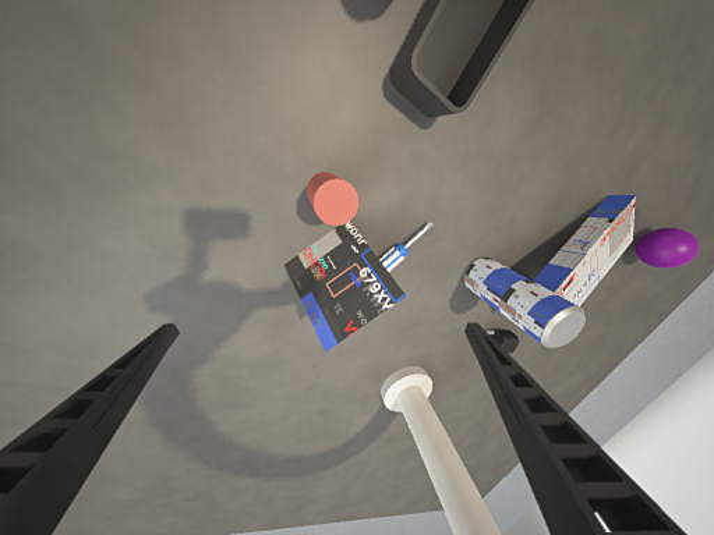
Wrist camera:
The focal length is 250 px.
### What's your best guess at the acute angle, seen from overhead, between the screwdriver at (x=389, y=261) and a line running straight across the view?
40°

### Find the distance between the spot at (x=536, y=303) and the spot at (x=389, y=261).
6.4 inches

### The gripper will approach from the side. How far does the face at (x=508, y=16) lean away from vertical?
0°

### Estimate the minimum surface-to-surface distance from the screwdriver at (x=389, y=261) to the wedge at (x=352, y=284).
0.3 inches

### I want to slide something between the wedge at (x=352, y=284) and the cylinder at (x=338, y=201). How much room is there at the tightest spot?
0.8 inches

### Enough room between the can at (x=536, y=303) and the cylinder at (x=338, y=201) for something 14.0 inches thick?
No

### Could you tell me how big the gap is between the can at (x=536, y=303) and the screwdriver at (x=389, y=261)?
3.9 inches

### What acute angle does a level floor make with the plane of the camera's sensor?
30°

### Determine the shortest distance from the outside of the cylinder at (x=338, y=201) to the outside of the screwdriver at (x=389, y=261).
3.3 inches

